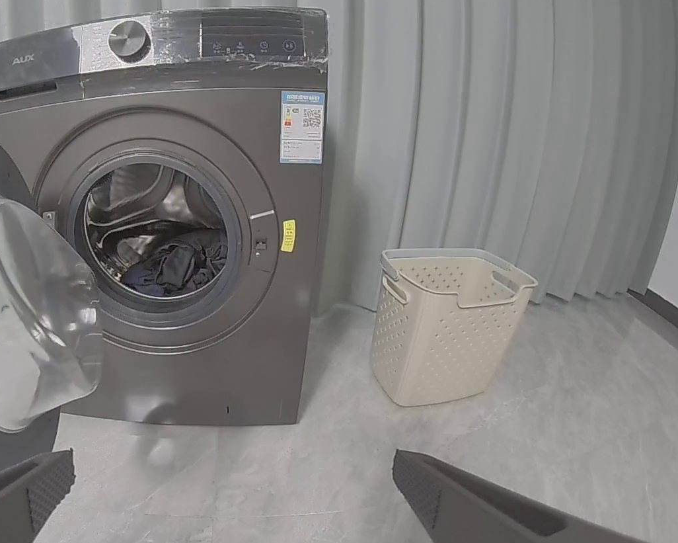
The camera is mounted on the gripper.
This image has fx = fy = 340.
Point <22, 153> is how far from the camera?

It's 39.1 centimetres away.

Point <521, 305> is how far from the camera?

It's 89.8 centimetres away.

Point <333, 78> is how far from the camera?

It's 97.8 centimetres away.

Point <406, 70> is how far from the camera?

It's 104.2 centimetres away.

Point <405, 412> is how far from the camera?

It's 90.2 centimetres away.

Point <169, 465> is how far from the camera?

It's 61.1 centimetres away.

